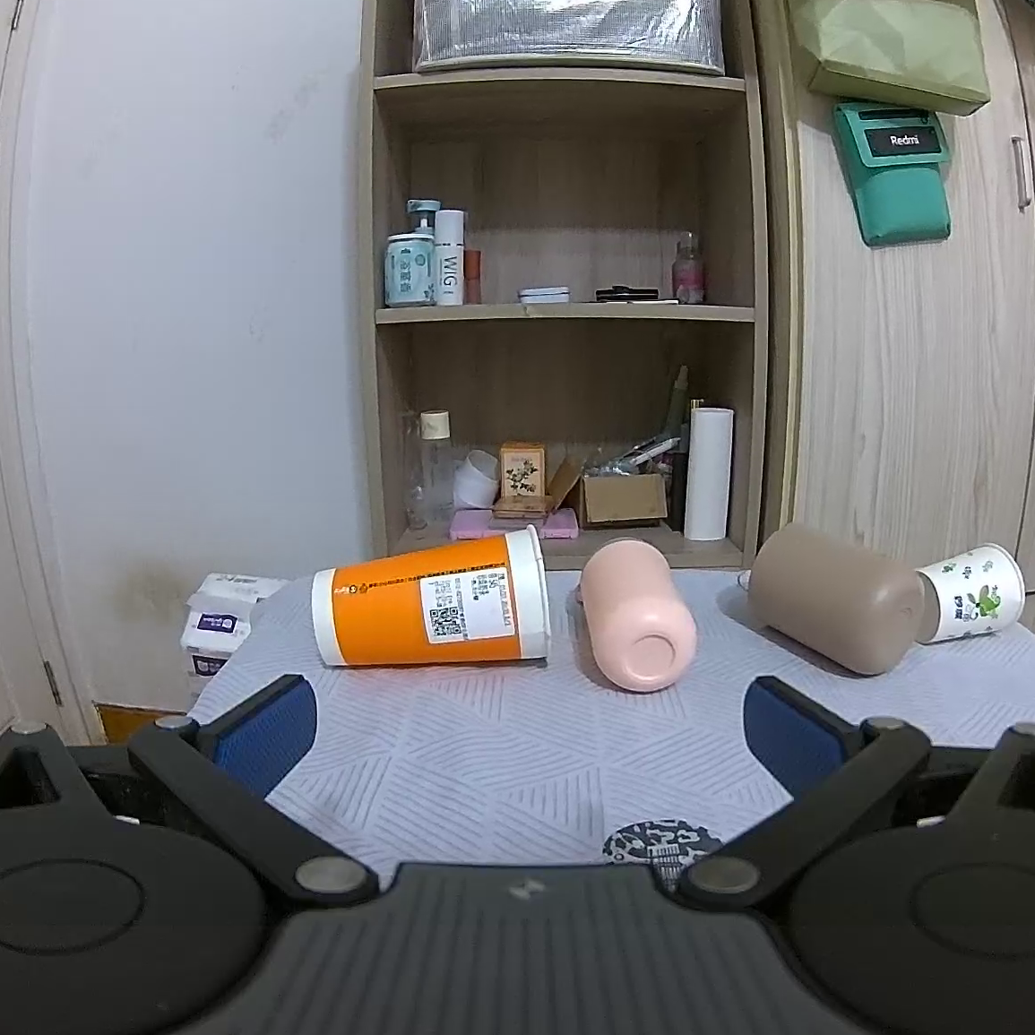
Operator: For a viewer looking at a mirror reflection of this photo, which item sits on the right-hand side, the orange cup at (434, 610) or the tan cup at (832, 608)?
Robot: the orange cup
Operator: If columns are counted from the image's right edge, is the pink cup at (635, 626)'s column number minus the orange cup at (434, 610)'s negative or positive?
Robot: negative
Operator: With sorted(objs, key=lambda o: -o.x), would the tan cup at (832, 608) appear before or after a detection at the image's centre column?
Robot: before
